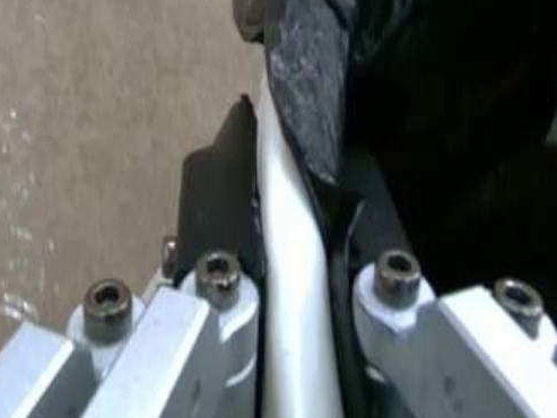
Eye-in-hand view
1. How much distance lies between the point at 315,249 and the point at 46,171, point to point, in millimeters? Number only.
425
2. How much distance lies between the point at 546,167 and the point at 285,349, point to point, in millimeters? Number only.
152
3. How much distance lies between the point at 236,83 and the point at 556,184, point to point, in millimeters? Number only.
407
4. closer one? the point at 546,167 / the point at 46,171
point at 546,167
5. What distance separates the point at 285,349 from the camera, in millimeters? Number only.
98
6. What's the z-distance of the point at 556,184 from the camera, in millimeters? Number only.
213
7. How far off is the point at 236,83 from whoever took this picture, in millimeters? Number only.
582
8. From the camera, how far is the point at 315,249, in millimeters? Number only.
107
